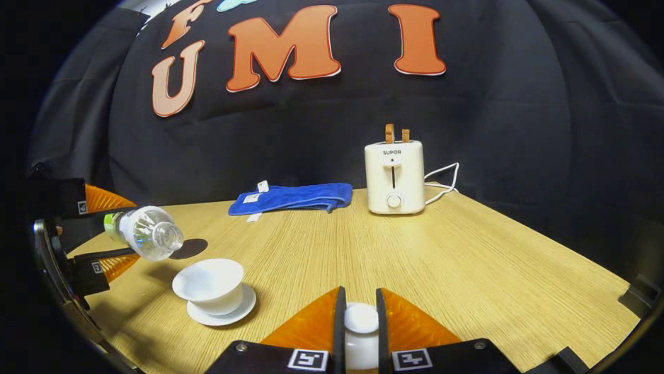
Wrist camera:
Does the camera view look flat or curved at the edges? Curved, like a fisheye lens
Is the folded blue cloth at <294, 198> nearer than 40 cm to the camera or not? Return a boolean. false
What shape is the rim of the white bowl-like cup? The rim of the cup is round.
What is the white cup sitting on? The white cup is sitting on a white saucer.
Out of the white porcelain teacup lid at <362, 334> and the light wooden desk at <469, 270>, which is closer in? the white porcelain teacup lid
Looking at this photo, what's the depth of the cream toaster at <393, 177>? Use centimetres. about 46.1 cm
